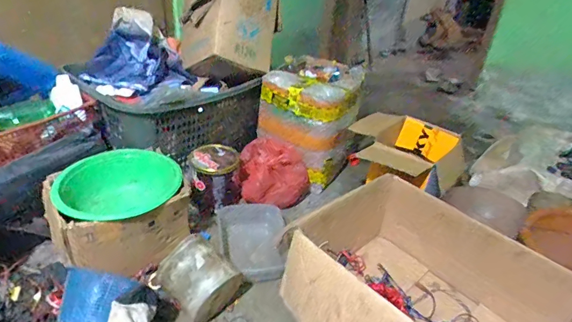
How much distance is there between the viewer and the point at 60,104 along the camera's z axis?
3.378ft

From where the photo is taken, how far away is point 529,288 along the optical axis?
0.914 meters

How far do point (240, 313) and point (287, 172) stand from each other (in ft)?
1.564

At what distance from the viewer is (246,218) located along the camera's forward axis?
3.483 feet

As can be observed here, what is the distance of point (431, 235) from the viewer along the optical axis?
0.984 m

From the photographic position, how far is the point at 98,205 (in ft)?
2.883

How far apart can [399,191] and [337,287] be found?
346mm

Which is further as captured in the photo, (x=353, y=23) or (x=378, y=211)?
(x=353, y=23)

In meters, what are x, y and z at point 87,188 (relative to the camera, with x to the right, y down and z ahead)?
(-0.447, 0.061, 0.898)

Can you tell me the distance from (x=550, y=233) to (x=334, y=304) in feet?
2.338

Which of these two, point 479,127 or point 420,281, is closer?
point 420,281

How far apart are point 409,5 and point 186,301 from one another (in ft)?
7.153

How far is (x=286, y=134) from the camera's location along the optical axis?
1.246 meters

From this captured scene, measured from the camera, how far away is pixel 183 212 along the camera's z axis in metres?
0.959

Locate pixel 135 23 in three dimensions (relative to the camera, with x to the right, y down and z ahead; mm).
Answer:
(-476, -434, 1260)

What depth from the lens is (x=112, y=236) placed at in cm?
85.0

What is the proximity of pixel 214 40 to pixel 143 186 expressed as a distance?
49.4 centimetres

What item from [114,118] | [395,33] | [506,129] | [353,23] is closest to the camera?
[114,118]

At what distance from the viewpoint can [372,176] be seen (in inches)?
47.03

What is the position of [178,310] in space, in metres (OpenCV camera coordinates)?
(-0.235, 0.325, 0.870)

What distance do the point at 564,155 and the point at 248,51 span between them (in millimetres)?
1123

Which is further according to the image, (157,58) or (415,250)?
(157,58)

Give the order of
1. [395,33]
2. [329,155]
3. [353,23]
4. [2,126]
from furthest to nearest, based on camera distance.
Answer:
1. [395,33]
2. [353,23]
3. [329,155]
4. [2,126]
